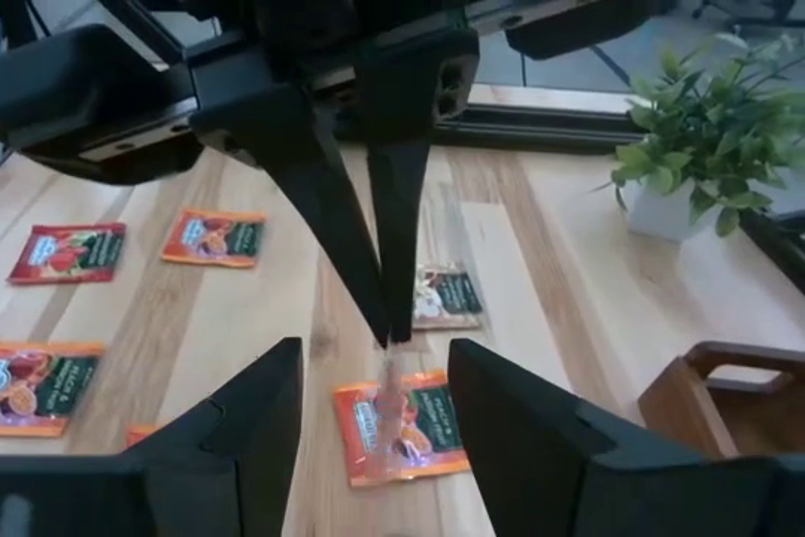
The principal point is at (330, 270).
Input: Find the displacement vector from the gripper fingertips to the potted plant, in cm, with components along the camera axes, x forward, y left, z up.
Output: [24.0, -27.7, 12.5]
